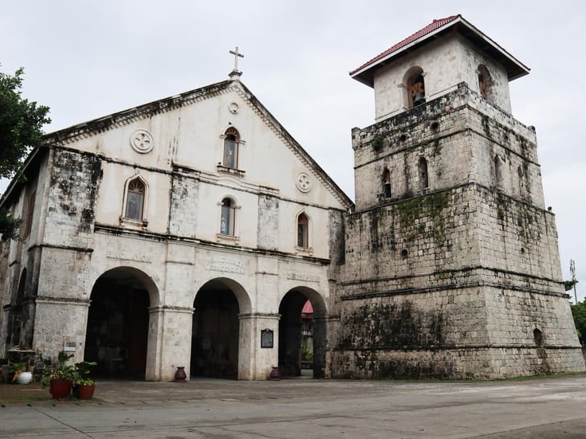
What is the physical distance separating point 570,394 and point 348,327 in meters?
12.4

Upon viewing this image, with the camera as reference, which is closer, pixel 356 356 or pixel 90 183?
pixel 90 183

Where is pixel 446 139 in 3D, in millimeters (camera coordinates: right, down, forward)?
(6314, -3322, 22025)

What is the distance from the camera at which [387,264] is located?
2324 centimetres

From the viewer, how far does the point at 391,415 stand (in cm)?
871

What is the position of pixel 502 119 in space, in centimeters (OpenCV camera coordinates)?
(914, -434, 2327)

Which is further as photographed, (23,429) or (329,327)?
(329,327)

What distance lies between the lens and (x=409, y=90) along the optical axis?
25.4m

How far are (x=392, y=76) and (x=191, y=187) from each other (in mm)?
11270

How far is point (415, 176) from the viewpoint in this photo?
2319cm

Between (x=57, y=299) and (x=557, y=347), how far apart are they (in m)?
18.8

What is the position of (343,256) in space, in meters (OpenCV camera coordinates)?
(2.36, 1.76, 25.16)

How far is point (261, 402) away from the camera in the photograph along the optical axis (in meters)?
11.6

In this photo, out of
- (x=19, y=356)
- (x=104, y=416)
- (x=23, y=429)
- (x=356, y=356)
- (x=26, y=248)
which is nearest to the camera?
(x=23, y=429)

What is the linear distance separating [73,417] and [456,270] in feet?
50.6

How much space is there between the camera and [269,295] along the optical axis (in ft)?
73.1

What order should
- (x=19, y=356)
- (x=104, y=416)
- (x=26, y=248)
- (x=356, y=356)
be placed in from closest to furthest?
(x=104, y=416), (x=19, y=356), (x=26, y=248), (x=356, y=356)

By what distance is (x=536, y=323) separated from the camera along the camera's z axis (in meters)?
20.9

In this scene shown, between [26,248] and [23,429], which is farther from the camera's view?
[26,248]

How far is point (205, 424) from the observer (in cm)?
768

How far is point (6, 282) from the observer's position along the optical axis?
2173cm

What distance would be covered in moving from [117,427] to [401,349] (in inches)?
625

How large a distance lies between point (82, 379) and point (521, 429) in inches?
353
